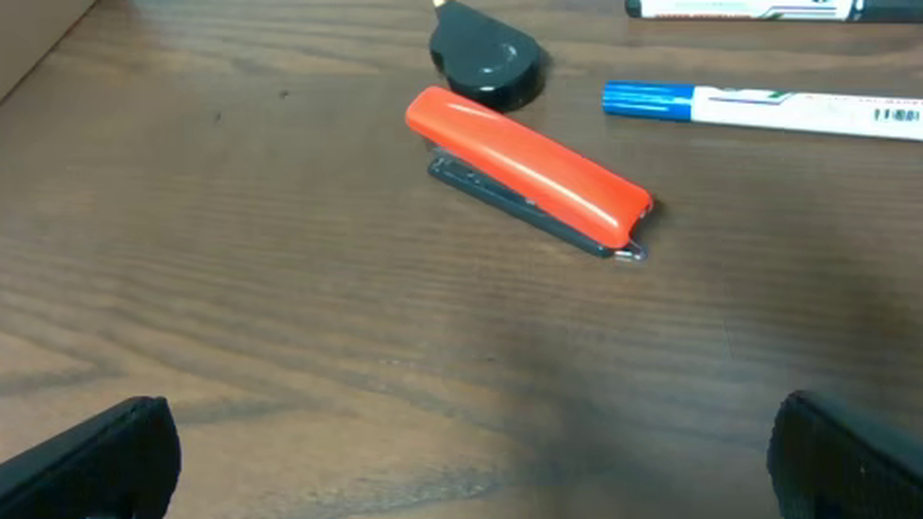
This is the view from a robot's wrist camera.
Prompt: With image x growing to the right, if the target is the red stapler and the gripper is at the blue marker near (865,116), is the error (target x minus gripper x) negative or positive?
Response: negative

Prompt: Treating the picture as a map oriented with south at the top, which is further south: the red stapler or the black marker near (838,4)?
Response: the black marker

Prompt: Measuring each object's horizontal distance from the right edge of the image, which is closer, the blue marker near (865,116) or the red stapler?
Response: the blue marker

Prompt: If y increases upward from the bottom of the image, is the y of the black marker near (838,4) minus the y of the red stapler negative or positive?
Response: positive

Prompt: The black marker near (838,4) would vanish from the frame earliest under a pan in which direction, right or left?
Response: left

